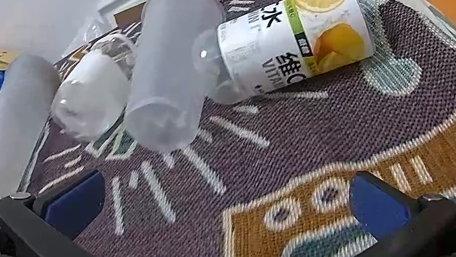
<question>Suppose wrapping paper unrolled sideways across the frame reached the lemon-label cup @ (311, 33) first and the frosted cup @ (167, 89) second. Which edge, right or left, did it start at?
A: right B: left</question>
<answer>A</answer>
<question>Suppose the frosted cup @ (167, 89) is to be moved into the lemon-label cup @ (311, 33)'s column of the photo. Is the needed shift toward the left?
A: no B: yes</question>
<answer>A</answer>
<question>With y growing downward, would a filter keeping objects whose y is smaller than the y of the frosted cup @ (167, 89) keep the lemon-label cup @ (311, 33)?
A: no B: yes</question>
<answer>B</answer>
